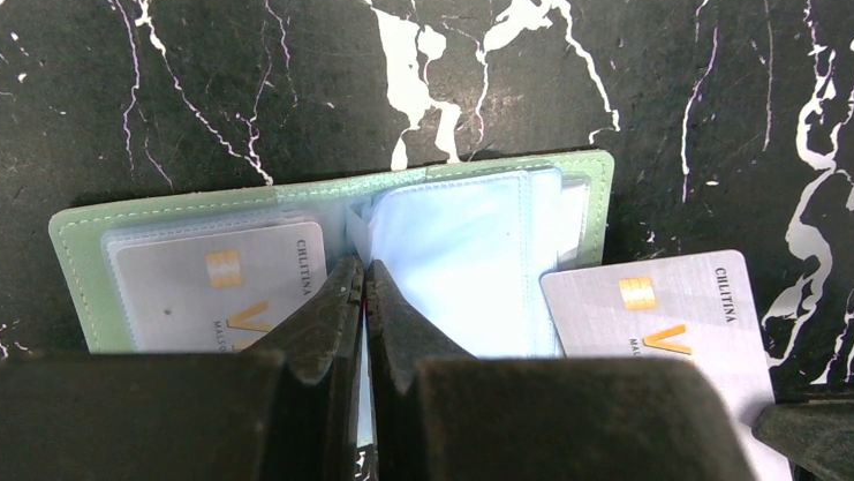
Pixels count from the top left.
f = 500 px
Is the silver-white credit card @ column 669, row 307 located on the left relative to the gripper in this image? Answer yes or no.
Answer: No
